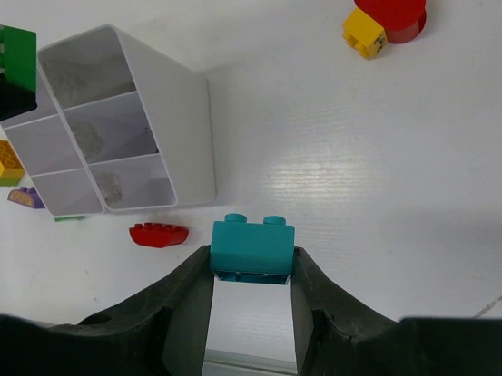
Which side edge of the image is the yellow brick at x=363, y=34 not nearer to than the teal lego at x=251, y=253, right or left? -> left
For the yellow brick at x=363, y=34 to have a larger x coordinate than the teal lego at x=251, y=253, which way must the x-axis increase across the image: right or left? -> right
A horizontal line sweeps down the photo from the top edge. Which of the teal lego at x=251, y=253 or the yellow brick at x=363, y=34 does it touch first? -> the yellow brick
